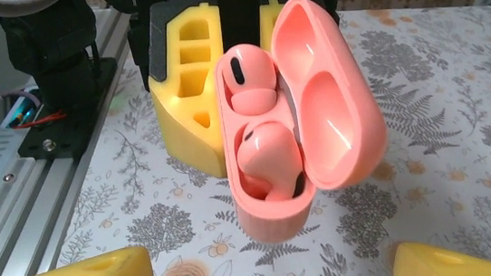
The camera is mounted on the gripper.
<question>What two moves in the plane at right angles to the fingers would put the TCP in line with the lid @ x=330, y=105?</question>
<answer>right: 0.5 inches, up: 1.6 inches</answer>
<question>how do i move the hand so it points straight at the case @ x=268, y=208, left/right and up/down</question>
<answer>left: 0.1 inches, up: 0.8 inches</answer>
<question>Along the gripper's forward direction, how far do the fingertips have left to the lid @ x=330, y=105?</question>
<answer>0.4 inches</answer>
